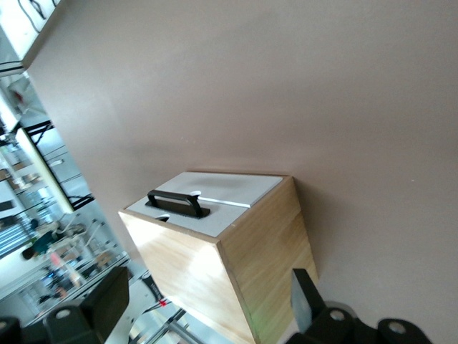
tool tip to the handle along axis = 30.8 centimeters.
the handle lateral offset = Left 5.0 centimeters.
